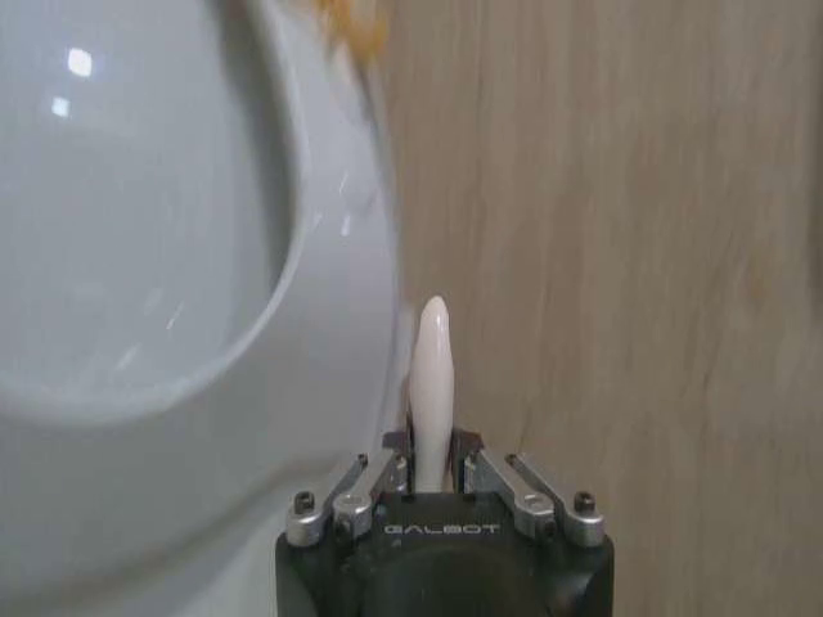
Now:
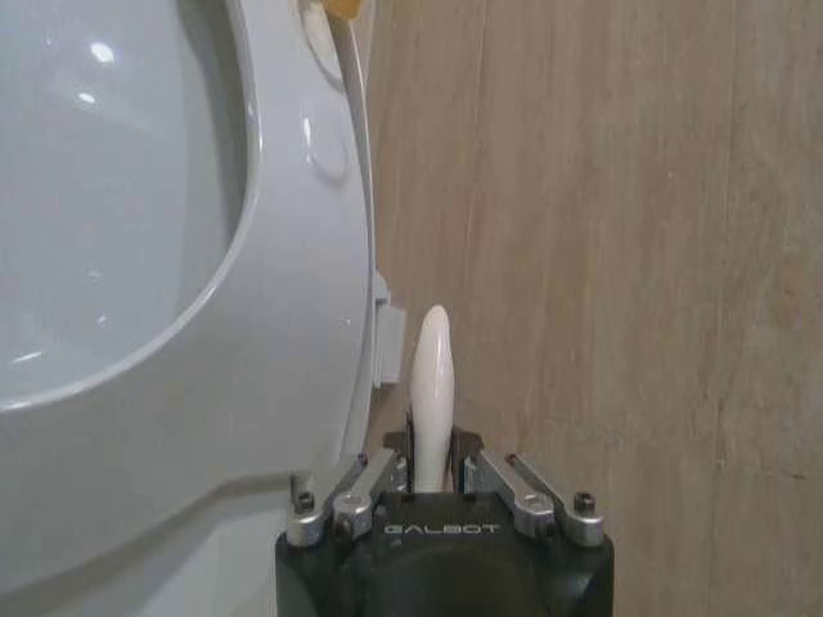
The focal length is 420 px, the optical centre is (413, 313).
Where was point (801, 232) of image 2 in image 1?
[770, 224]
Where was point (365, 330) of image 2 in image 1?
[393, 333]
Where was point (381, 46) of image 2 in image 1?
[381, 59]
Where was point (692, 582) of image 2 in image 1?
[682, 540]
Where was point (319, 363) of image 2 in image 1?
[357, 363]
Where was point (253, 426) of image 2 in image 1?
[307, 419]
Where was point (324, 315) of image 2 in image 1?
[360, 322]
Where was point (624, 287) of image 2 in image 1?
[616, 279]
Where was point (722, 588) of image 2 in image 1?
[708, 542]
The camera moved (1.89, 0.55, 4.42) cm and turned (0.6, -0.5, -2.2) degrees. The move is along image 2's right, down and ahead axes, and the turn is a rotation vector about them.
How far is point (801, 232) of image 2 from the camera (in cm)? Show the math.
Match in image 1: (770, 224)
Lens distortion: small, but non-square pixels can throw off triangulation
Depth by eye ≈ 36.6 cm
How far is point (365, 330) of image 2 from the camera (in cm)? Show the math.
Match in image 1: (393, 333)
Lens distortion: small
Corrected for the turn = (393, 333) rotated by (-0.6, 0.5, 2.2) degrees = (396, 337)
Disparity in x = 396 − 365 = 31 px
Pixels from centre = 396 − 413 = -17 px
Depth = (focal length × move right − pixels from centre × move ahead) ÷ disparity = (420 × 1.89 − (-17) × 4.42) ÷ 31 = (793.8 − (-75.14)) ÷ 31 = 868.94 ÷ 31 = 28.0 cm
